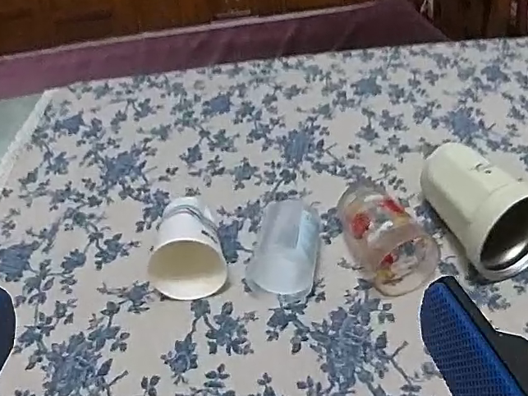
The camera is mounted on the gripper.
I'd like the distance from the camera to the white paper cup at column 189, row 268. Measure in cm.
roughly 44.0 centimetres
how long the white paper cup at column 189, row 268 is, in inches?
roughly 4.0 inches
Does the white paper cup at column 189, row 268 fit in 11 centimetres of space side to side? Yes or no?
yes
